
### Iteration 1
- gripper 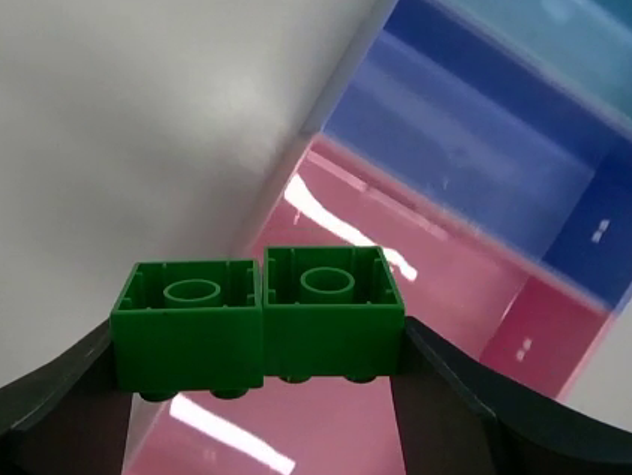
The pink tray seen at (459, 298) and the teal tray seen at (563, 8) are 6.7 inches apart.
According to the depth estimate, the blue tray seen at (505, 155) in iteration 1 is 13.3 inches from the camera.

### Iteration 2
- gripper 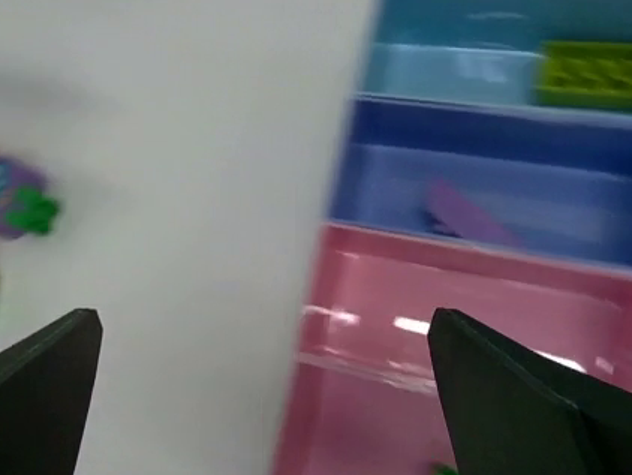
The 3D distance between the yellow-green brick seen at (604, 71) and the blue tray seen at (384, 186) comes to 5.7 inches.
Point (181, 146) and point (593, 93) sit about 10.9 inches from each other.

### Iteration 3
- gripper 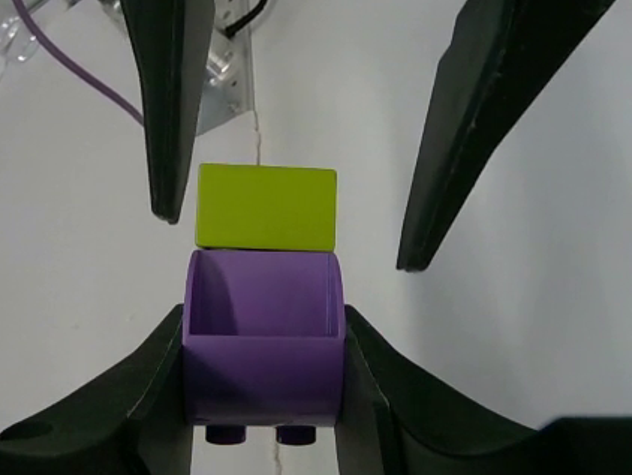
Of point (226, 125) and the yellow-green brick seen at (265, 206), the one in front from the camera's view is the yellow-green brick seen at (265, 206).
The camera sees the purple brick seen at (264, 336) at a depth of 5.0 inches.
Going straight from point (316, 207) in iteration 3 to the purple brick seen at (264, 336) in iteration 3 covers 1.2 inches.
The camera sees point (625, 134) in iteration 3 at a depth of 15.2 inches.
